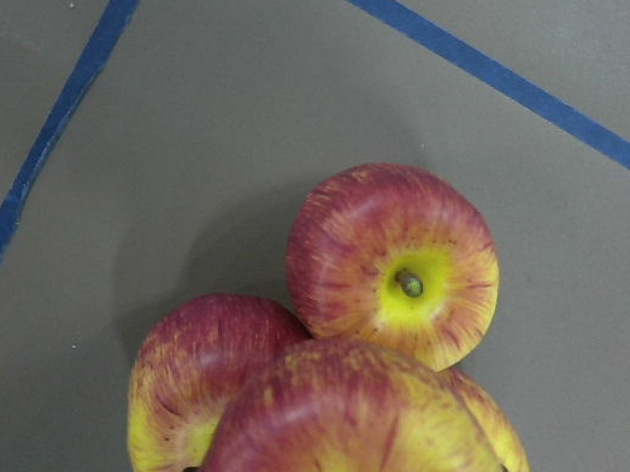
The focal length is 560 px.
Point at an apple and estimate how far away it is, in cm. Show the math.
Pixel: (201, 350)
Endpoints: (128, 450), (260, 298)
Size in pixels = √((260 − 128)² + (450 − 298)²) = 201 px
True size ≈ 6.3 cm
Depth = focal length × true size / size in pixels = 560 × 6.3 / 201 = 17.6 cm
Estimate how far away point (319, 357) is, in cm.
12.2
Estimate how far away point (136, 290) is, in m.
0.221
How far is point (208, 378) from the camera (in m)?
0.168
